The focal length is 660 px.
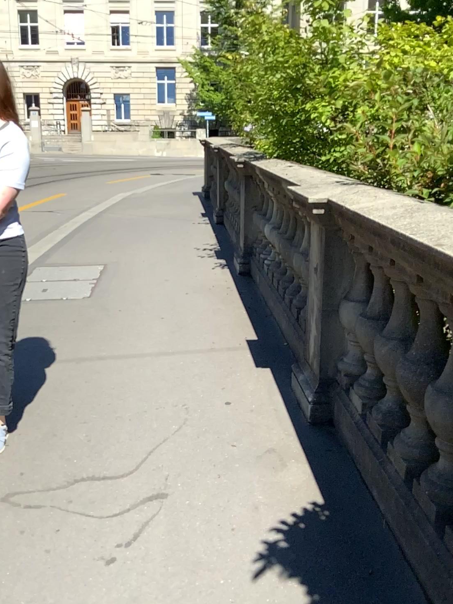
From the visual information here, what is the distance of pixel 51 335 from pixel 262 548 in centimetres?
269

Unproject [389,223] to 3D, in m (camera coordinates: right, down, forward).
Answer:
(0.50, -0.24, 2.03)

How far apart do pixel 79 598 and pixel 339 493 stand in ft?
3.40

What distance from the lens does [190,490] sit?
2520 millimetres

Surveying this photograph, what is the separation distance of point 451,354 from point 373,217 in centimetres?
53

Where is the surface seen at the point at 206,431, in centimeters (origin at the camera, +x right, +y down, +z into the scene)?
(-9, 59, 300)

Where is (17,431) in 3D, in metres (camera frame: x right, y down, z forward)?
(-0.97, 0.60, 3.03)

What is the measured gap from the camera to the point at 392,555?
2119 millimetres

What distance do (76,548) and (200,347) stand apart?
2.06 m

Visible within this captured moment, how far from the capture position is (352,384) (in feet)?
9.50

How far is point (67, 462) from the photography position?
108 inches

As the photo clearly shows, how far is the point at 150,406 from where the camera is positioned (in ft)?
10.7

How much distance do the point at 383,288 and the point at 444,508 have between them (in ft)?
3.12

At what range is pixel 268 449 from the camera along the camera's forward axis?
283 centimetres

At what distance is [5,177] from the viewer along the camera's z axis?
277 cm

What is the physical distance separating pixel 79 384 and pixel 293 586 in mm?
1926

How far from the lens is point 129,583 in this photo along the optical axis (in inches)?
79.0

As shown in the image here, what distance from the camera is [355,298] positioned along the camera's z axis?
290 cm
